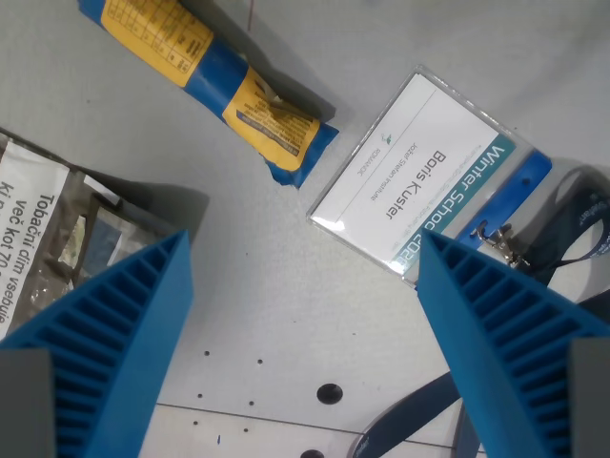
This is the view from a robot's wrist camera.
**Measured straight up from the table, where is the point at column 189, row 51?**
The point at column 189, row 51 is 3.3 cm above the table.

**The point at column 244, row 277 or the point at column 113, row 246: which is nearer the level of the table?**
The one that's lower is the point at column 244, row 277.

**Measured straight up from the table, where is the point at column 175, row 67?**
The point at column 175, row 67 is 3.2 cm above the table.

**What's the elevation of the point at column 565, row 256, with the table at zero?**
Measured up from the table, the point at column 565, row 256 is at 1.5 cm.

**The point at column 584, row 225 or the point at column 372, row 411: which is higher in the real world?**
The one that's higher is the point at column 584, row 225.

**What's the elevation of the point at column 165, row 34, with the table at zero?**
Relative to the table, the height of the point at column 165, row 34 is 3.4 cm.

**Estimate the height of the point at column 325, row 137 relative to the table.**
Relative to the table, the height of the point at column 325, row 137 is 1.9 cm.

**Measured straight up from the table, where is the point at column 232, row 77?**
Measured up from the table, the point at column 232, row 77 is at 3.0 cm.

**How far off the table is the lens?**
The lens's height over the table is 31.8 cm.

